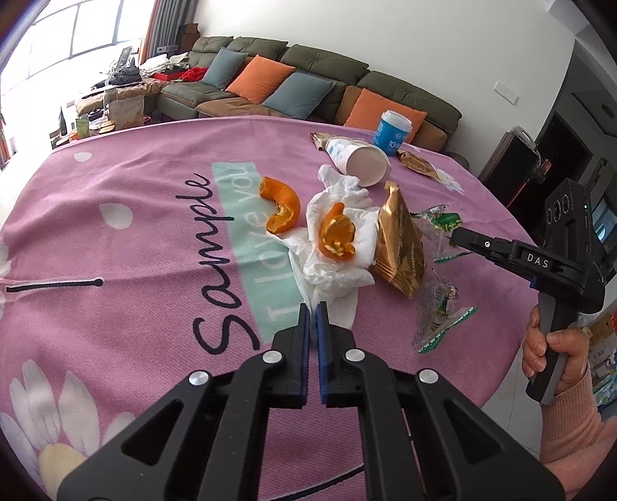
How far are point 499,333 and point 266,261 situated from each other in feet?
0.783

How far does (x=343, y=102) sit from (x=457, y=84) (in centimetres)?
76.9

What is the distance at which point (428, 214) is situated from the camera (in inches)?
8.39

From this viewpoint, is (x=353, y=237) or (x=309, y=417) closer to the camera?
(x=309, y=417)

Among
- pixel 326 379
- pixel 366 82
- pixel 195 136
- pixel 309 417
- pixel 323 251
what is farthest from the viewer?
pixel 366 82

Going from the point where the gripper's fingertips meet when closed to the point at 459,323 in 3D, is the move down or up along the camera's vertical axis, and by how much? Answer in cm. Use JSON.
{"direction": "down", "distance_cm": 3.1}

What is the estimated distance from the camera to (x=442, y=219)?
20.8 centimetres

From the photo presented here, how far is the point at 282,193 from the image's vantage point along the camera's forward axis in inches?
7.43

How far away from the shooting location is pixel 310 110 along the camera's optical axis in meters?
1.220

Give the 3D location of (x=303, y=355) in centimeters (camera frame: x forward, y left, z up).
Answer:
(8.2, 0.3, -4.0)

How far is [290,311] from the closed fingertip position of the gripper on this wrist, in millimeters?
16

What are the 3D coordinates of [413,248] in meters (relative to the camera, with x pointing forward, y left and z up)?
(0.177, -0.081, 0.000)

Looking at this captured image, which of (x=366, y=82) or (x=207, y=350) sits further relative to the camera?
(x=366, y=82)

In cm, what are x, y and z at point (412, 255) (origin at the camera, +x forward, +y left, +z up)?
(17.5, -7.9, -0.6)

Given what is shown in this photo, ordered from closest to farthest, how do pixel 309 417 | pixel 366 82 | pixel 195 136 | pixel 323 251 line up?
1. pixel 309 417
2. pixel 323 251
3. pixel 195 136
4. pixel 366 82

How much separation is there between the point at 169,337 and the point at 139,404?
0.043m

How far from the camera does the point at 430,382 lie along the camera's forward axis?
0.200 ft

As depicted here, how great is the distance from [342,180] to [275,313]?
0.137 meters

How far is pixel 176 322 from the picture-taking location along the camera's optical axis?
0.112m

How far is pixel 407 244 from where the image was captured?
0.576 feet

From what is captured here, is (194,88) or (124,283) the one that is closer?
(124,283)

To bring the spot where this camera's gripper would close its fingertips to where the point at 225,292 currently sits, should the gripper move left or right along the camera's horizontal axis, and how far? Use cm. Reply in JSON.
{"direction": "left", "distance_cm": 5.2}

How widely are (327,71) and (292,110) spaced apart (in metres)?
0.392

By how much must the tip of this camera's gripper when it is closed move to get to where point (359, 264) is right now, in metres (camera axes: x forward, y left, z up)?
(0.024, -0.032, 0.024)

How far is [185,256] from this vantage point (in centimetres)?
14.1

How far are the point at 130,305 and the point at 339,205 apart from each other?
0.515 feet

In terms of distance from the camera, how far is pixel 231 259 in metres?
0.151
